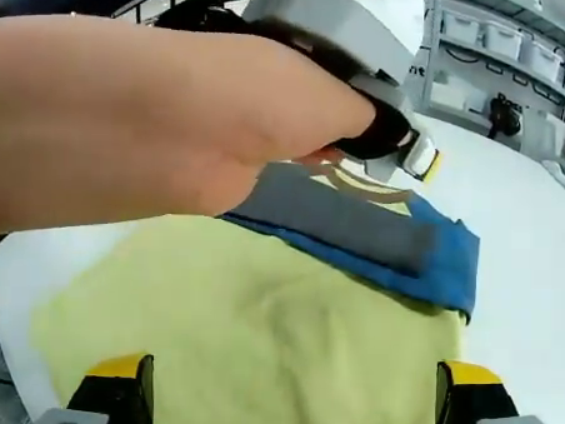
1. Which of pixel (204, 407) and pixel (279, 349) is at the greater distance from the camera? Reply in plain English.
I think pixel (279, 349).
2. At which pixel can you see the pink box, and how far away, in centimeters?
There isn't a pink box in this view.
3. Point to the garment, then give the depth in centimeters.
(284, 354), 16.1 centimetres
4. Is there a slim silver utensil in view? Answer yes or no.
no
